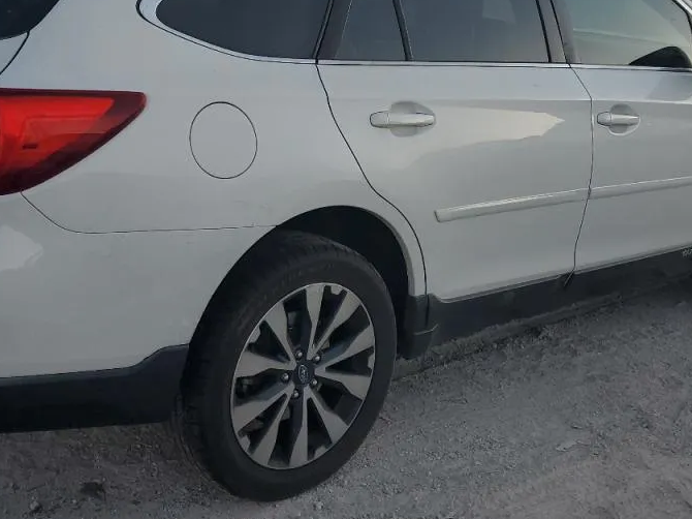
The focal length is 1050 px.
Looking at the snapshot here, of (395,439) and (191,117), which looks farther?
(395,439)

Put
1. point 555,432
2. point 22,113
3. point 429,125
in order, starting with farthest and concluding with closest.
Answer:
point 555,432
point 429,125
point 22,113

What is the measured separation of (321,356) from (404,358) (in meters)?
0.49

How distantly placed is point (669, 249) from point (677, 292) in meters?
1.04

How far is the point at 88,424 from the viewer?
110 inches

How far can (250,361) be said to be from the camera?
299 cm

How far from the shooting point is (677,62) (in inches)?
169

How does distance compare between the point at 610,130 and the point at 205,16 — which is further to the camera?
the point at 610,130

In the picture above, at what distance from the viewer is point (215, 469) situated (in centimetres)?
306

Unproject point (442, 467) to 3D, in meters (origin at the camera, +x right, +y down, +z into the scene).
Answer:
(0.32, 0.68, 3.54)

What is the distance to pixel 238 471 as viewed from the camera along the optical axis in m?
3.08

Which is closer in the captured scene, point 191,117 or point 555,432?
point 191,117

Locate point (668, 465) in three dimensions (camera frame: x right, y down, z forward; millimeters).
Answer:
(1094, 693, 3648)

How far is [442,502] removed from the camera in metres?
3.34

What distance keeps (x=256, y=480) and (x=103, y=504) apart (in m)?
0.47

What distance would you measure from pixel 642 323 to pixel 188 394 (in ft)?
8.86

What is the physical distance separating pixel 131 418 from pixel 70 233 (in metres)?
0.58

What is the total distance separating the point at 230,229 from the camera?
2.79 meters

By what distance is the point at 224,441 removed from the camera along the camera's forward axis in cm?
301

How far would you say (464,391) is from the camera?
4102 millimetres

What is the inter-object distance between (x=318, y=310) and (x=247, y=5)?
2.97ft

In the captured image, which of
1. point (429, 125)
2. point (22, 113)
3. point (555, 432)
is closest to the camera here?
point (22, 113)

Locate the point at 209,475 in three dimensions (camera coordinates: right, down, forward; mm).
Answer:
(-400, 625, 3128)
